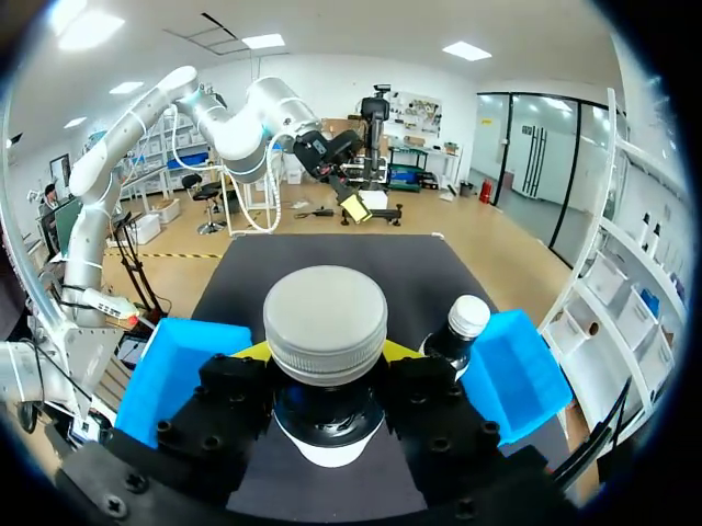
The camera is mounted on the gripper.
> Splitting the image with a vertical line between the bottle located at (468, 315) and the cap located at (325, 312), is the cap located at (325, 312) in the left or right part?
Left
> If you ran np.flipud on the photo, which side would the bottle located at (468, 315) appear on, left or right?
Right
